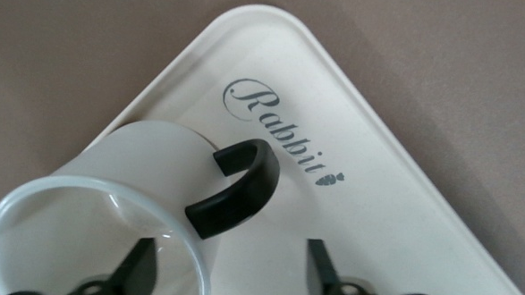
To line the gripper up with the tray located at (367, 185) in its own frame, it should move 7.9cm to the right and 2.8cm up.
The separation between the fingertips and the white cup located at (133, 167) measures 6.5cm.
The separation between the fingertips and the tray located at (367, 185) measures 9.5cm.
